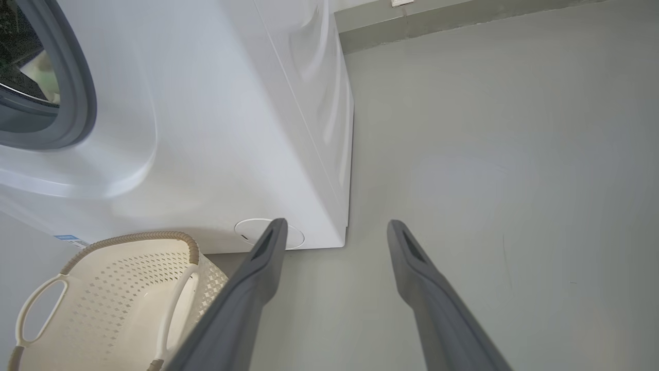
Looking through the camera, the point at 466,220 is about 0.392 m away.
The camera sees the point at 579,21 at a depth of 0.608 m.
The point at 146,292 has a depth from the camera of 0.497 m.
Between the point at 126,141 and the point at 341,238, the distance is 0.300 m.
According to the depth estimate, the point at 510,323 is 0.295 m from the camera.
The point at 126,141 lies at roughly 0.275 m from the camera.
